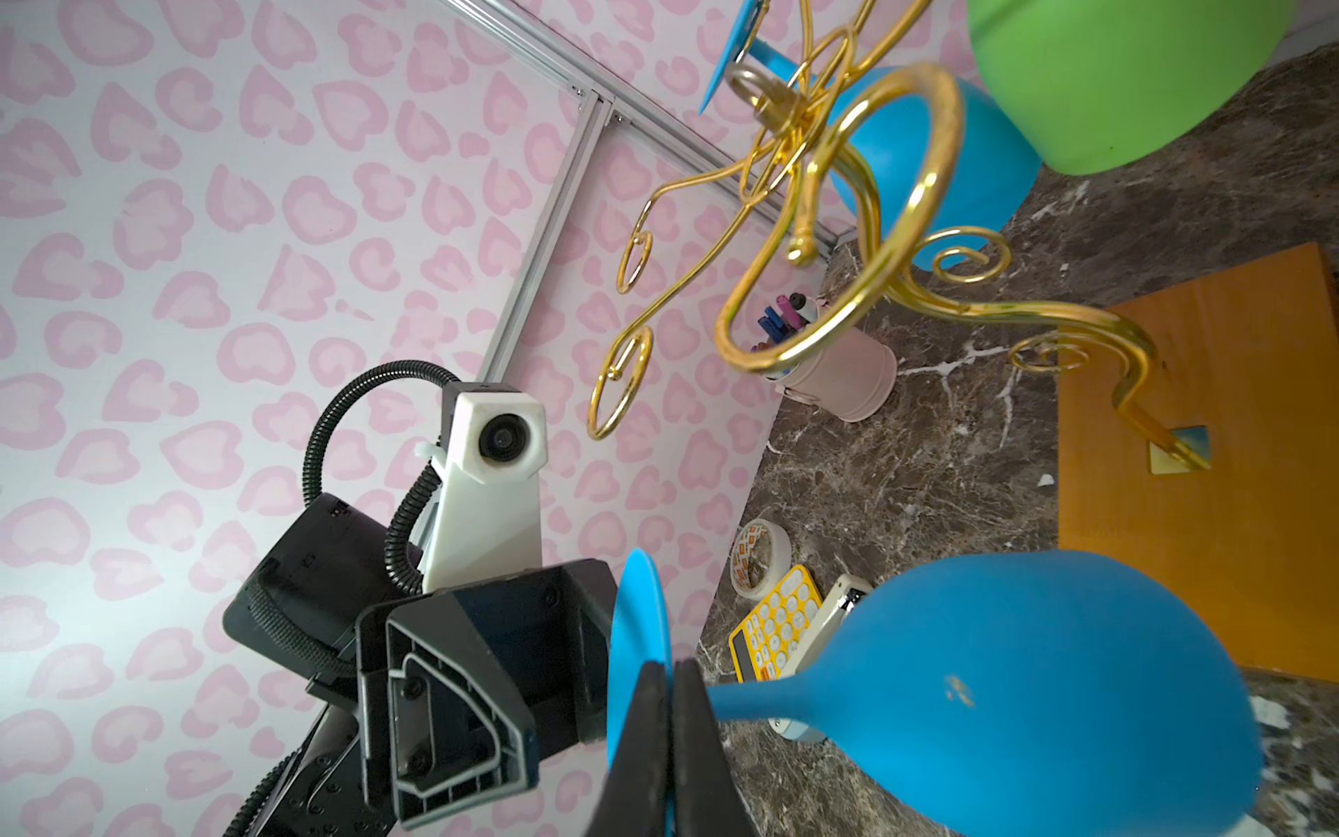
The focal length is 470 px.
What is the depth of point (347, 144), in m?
0.548
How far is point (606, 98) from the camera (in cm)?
61.3
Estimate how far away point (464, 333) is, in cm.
60.6
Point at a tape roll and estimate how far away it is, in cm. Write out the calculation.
Position in the image: (760, 536)
Edges: (741, 596), (777, 524)
Span in the image = √((777 - 741)² + (596 - 524)²) = 80 px
Actual span ≈ 9.7 cm
Distance from the camera = focal length × actual span / span in the image = 470 × 9.7 / 80 = 57.0 cm
